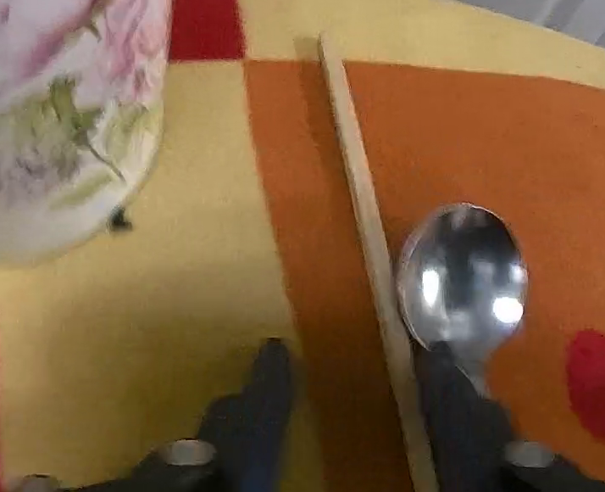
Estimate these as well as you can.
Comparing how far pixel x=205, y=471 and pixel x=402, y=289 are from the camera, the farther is pixel x=402, y=289.
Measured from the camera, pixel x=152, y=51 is 105 millimetres away.
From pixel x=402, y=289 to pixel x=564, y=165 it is 88 millimetres.
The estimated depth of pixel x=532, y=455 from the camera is 75 millimetres.
